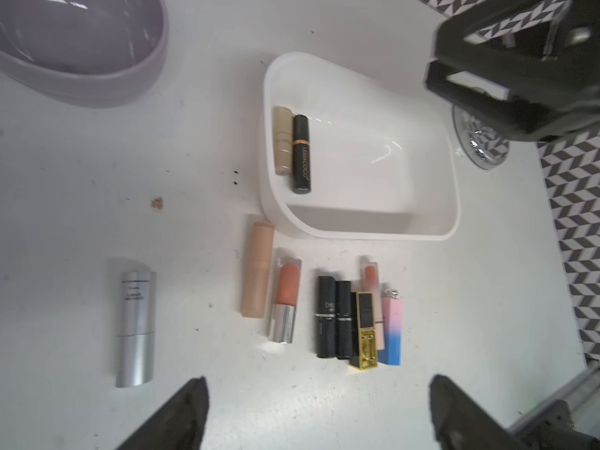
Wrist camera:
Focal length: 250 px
(1) What's the z-distance of the beige tube seen at (262, 236) from the camera? Reply in plain English.
Solution: Somewhere near 24.9 centimetres.
(2) Based on this wrist cam shot, is the beige tube seen at (262, 236) left of where the TCP is now? Answer yes or no.
Solution: yes
